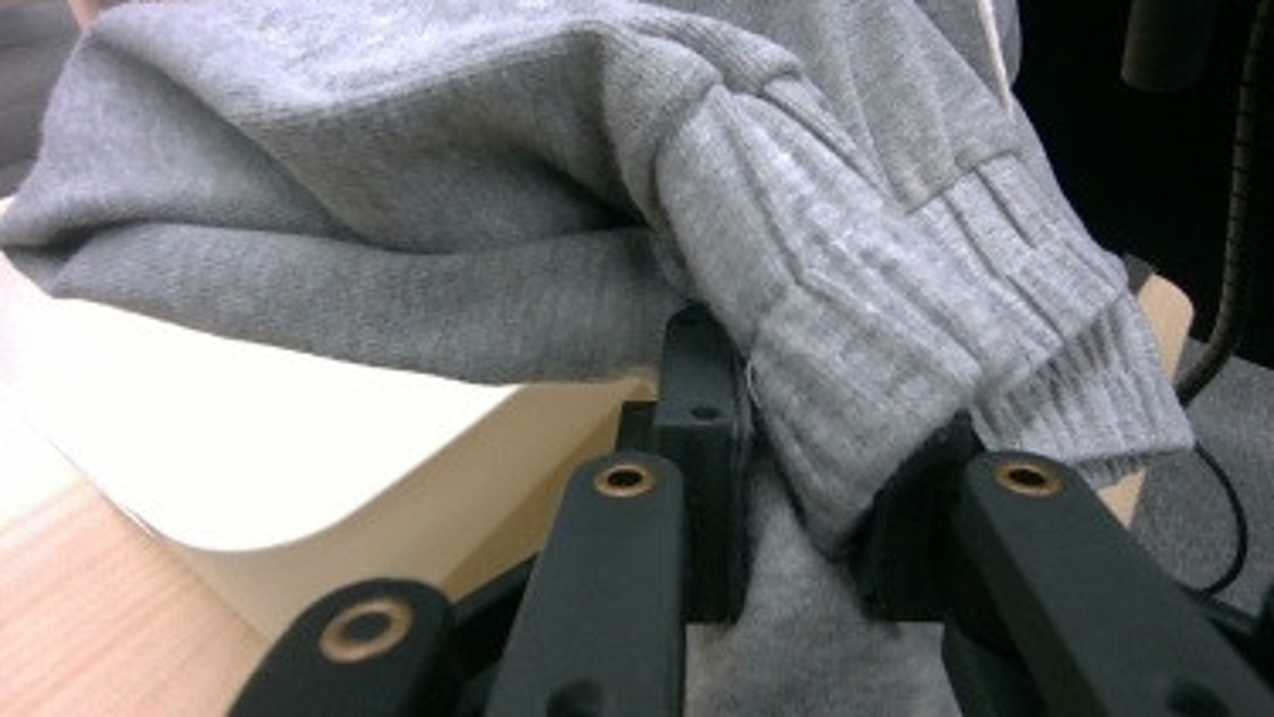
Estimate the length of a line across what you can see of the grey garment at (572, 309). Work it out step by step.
Actual size ~ 16.2 cm
Edge pixels: (137, 309), (1136, 309)
Apparent size = 1136 - 137 = 999 px
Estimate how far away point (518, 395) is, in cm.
25.2
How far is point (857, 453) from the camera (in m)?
0.079
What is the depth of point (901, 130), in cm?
15.0
